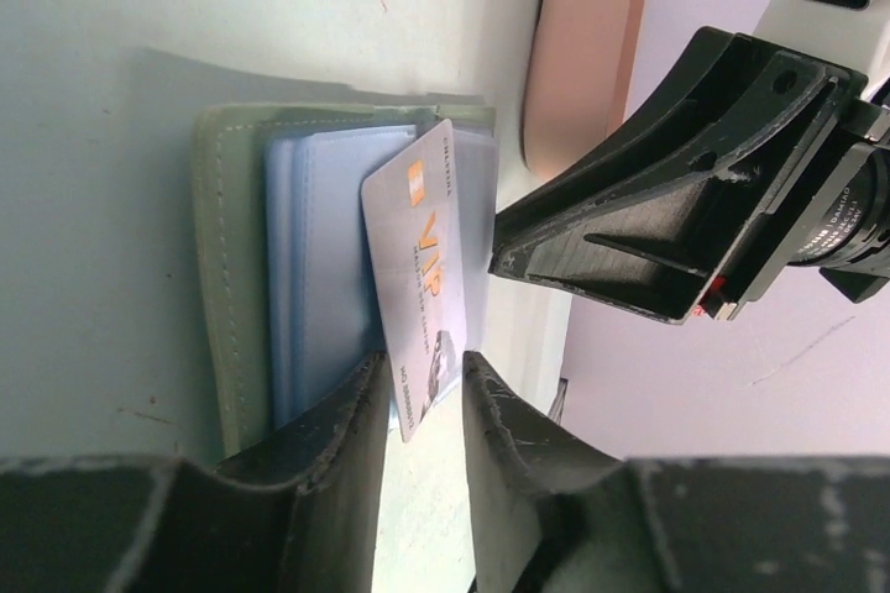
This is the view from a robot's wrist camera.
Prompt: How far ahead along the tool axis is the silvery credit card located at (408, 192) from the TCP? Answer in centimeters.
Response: 3.0 cm

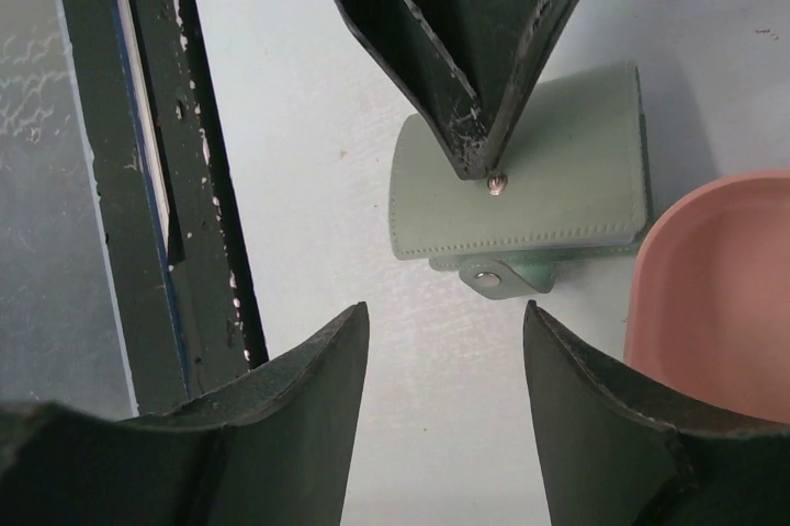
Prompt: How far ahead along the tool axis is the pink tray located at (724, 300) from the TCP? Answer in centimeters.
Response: 2.2 cm

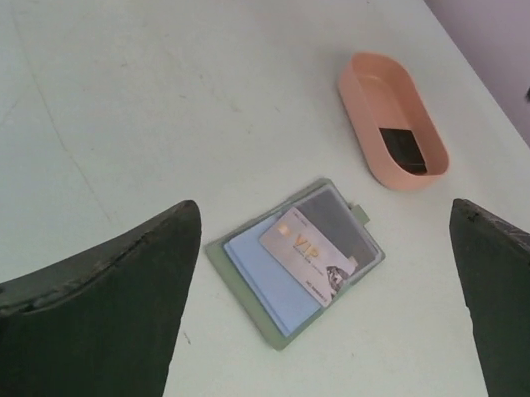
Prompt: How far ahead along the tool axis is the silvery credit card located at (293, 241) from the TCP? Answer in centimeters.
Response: 11.7 cm

